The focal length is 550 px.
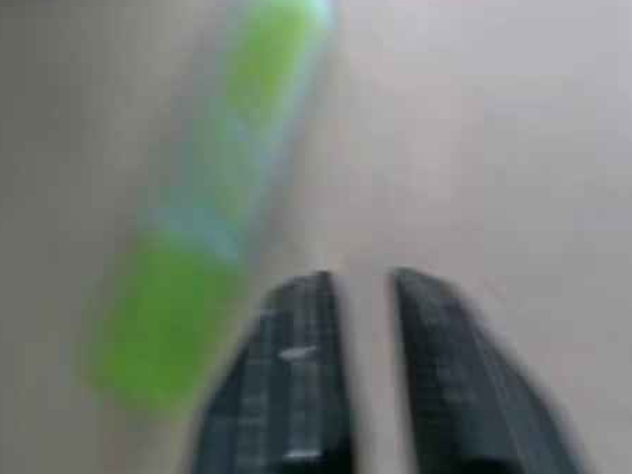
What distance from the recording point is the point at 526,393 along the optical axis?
0.07m

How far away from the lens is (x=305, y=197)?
0.12m

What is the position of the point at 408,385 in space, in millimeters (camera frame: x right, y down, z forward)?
(12, 20, 74)

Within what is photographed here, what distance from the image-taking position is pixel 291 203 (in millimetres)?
119

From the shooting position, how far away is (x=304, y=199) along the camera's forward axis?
4.71 inches

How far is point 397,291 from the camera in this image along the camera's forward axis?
8.9cm

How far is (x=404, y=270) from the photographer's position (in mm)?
92

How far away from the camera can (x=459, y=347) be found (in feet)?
0.23

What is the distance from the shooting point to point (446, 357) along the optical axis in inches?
2.72

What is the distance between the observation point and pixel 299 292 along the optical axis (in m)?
0.08
